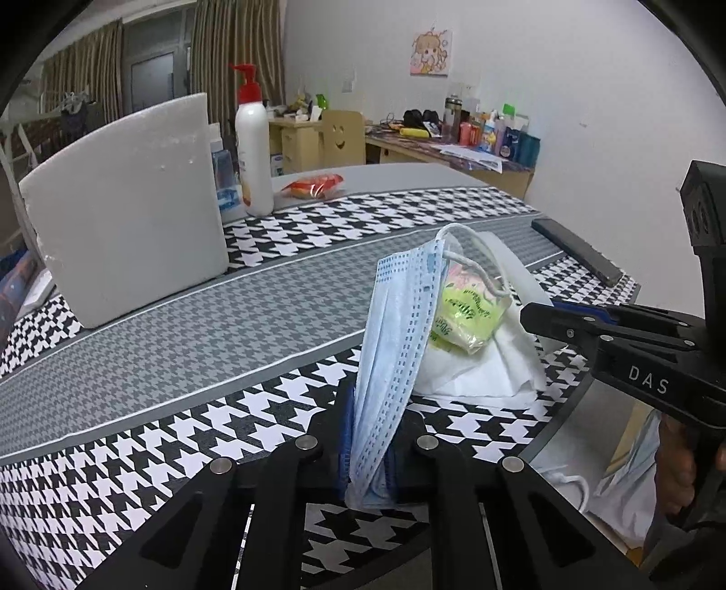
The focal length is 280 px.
Operator: Give the pixel coordinates of a blue face mask.
Robot: (397,327)
Operator: How far apart, point to point, are the white pump bottle at (253,149) and the surface at (335,523)? Round it.
Robot: 34 cm
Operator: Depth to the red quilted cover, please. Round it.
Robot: The camera can't see the red quilted cover from here.
Operator: Estimate how far the surface at (520,333) lies from the red snack packet at (315,184) in the physical scene. Round it.
Robot: 32 cm
Operator: distance camera the surface at (300,412)
Round it.
Robot: 14 cm
